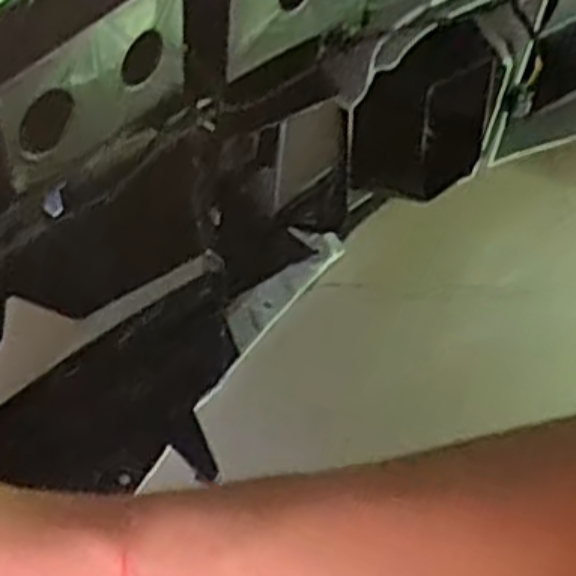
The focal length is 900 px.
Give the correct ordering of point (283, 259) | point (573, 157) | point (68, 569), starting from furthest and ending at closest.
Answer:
point (573, 157), point (283, 259), point (68, 569)

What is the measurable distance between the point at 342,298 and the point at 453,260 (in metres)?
0.097

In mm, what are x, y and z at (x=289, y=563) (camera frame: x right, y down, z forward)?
(0, 68, 221)

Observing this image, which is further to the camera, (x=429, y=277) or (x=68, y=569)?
(x=429, y=277)

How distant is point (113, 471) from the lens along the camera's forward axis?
660mm

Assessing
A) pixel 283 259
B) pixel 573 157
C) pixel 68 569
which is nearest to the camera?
pixel 68 569

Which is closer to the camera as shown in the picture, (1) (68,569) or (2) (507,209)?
(1) (68,569)

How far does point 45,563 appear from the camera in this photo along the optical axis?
7.73 inches

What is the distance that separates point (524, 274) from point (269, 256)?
0.736 ft

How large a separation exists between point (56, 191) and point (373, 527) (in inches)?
12.60

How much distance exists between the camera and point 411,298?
32.17 inches

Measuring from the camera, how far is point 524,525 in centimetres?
24.1

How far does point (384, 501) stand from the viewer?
0.239 meters

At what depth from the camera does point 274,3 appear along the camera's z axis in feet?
1.810

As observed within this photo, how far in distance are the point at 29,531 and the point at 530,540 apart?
126 millimetres

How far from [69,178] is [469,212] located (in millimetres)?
381

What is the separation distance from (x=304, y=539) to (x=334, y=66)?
478 mm

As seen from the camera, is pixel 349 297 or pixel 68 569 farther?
pixel 349 297

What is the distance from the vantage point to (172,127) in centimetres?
54.8

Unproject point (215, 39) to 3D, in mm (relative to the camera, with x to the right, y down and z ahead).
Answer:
(-46, -149, 561)

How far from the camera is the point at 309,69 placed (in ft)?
1.991

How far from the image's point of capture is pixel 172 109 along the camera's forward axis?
54.5 cm

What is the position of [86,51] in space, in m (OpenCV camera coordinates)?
(-0.102, -0.119, 0.455)
